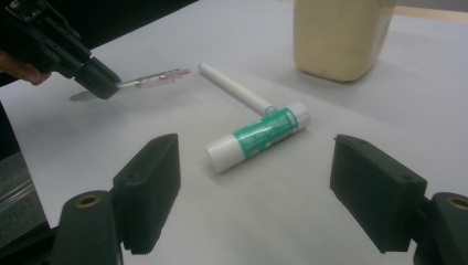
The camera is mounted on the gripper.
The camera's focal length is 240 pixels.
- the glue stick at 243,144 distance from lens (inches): 8
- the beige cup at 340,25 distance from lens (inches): 9
